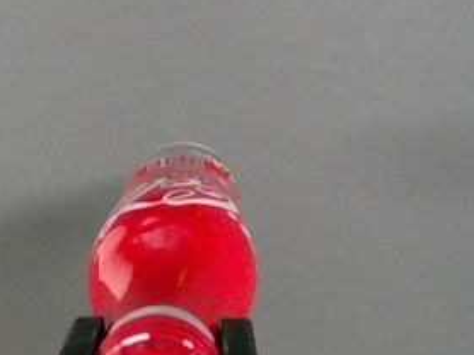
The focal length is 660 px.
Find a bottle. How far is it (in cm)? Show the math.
Pixel: (174, 256)
Edge pixels: (92, 310), (247, 312)
Size in pixels = √((247 − 92)² + (312 − 310)²) = 155 px
True size ≈ 4.0 cm
Depth = focal length × true size / size in pixels = 660 × 4.0 / 155 = 17.0 cm
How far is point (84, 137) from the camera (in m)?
0.517
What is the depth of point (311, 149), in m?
0.524
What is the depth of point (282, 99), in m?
0.516
